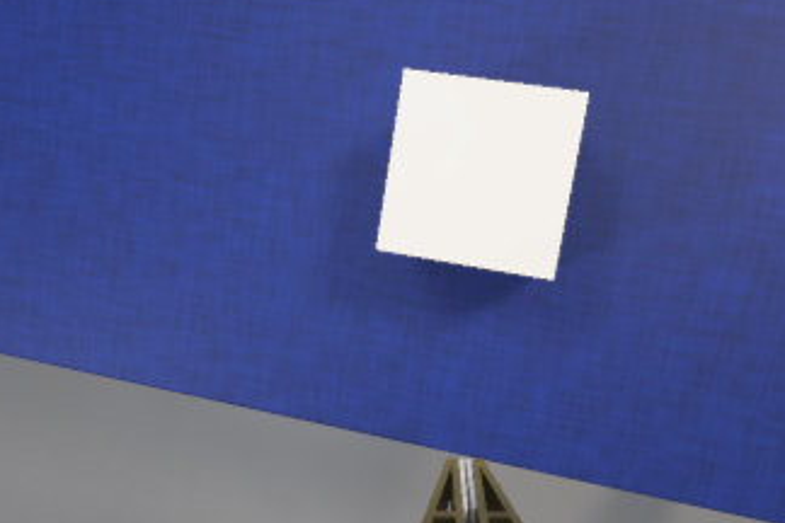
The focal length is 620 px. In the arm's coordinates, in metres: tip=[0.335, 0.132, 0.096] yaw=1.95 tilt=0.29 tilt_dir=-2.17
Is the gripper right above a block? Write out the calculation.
Block: at (480, 173)
Going straight down, the gripper lands at: (492, 368)
Error right in the picture ≈ -0.002 m
Error up in the picture ≈ 0.075 m
Picture right, in the arm's axes = (cos(yaw), sin(yaw)) = (cos(1.95), sin(1.95)) = (-0.370, 0.929)
Picture up, in the arm's axes = (-sin(yaw), cos(yaw)) = (-0.929, -0.370)
Move = error right * picture right + error up * picture up = -0.002 * (-0.370, 0.929) + 0.075 * (-0.929, -0.370) = (-0.069, -0.030) m
Goal = tip + move = (0.335, 0.132) + (-0.069, -0.030) = (0.266, 0.102) m
Length of the move = sqrt((-0.069)^2 + (-0.030)^2) = 0.075 m
Lined up (within 0.02 m)? 0.075 >= 0.02, so no
